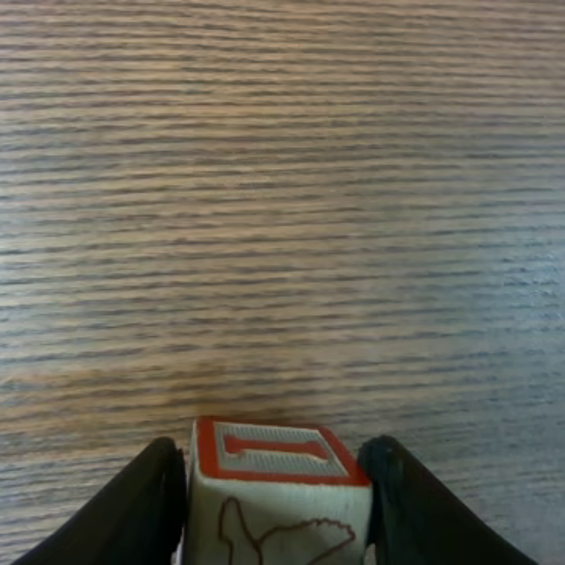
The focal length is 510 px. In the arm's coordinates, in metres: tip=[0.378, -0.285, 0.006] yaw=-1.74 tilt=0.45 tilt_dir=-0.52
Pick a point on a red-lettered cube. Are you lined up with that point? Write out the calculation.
Red-lettered cube: pixel (278, 501)
Where the gripper would land: (272, 464)
Offset right in the picture ≈ -0.002 m
Offset up in the picture ≈ 0.001 m
Picture right, in the arm's axes = (cos(yaw), sin(yaw)) = (cos(-1.74), sin(-1.74)) = (-0.168, -0.986)
Picture up, in the arm's axes = (-sin(yaw), cos(yaw)) = (0.986, -0.168)
Move = offset right · picture right + offset up · picture up = -0.002 · (-0.168, -0.986) + 0.001 · (0.986, -0.168) = (0.001, 0.002) m
Target = tip + move = (0.378, -0.285) + (0.001, 0.002) = (0.379, -0.283) m
Distance to move = √(0.001² + 0.002²) = 0.002 m
Lined up (within 0.02 m)? 0.002 < 0.02, so yes
